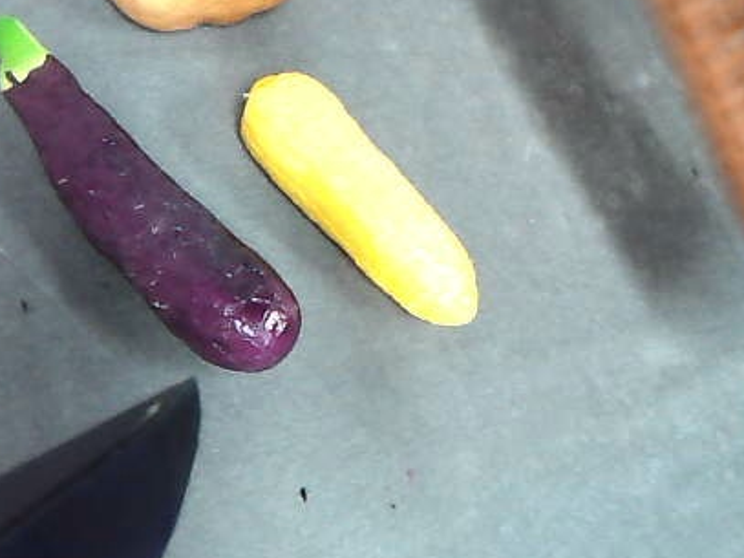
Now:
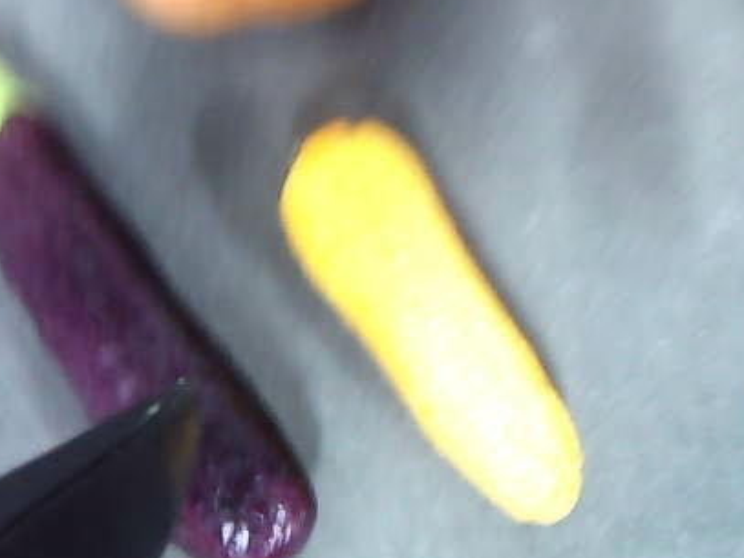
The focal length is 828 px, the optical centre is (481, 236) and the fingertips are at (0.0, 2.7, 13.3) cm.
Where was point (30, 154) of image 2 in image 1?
[67, 79]
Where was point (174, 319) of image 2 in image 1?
[179, 192]
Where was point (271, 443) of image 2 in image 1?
[262, 266]
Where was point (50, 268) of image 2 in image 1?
[86, 159]
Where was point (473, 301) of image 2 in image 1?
[389, 171]
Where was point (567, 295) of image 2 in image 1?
[440, 200]
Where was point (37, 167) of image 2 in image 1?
[73, 89]
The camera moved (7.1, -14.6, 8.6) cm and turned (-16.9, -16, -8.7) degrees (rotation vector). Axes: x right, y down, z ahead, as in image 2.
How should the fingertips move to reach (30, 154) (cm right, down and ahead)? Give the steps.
In image 1: (67, 79)
Lens distortion: small
Without the rotation = (67, 79) rotated by (16.9, 16, 8.7) degrees = (345, -216)
Disparity in y = -216 - 154 = -370 px
Pixels from centre = -216 - 236 = -452 px
Depth = (focal length * move down - pixels from centre * move ahead) / disparity = (828 * (-14.6) - (-452) * 8.6) / (-370) = (-12088.8 - (-3887.2)) / (-370) = -8201.6 / (-370) = 22.2 cm
Right of the camera = (x - centre x) * depth / focal length = (30 - 481) * 22.2 / 828 = -12.1 cm
Down from the camera = (y - centre y) * depth / focal length = (154 - 236) * 22.2 / 828 = -2.2 cm
From the fingertips = (right, down, depth) - fingertips = (-12.1, -2.2, 22.2) - (0.0, 2.7, 13.3) = (-12.1, -4.9, 8.9) cm
Between the fingers? no
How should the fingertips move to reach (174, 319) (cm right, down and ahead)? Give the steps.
In image 1: (179, 192)
Lens distortion: small
Without the rotation = (179, 192) rotated by (16.9, 16, 8.7) degrees = (441, -84)
Disparity in y = -84 - 319 = -403 px
Pixels from centre = -84 - 236 = -320 px
Depth = (focal length * move down - pixels from centre * move ahead) / disparity = (828 * (-14.6) - (-320) * 8.6) / (-403) = (-12088.8 - (-2752)) / (-403) = -9336.8 / (-403) = 23.2 cm
Right of the camera = (x - centre x) * depth / focal length = (174 - 481) * 23.2 / 828 = -8.6 cm
Down from the camera = (y - centre y) * depth / focal length = (319 - 236) * 23.2 / 828 = 2.3 cm
From the fingertips = (right, down, depth) - fingertips = (-8.6, 2.3, 23.2) - (0.0, 2.7, 13.3) = (-8.6, -0.4, 9.9) cm
Between the fingers? no
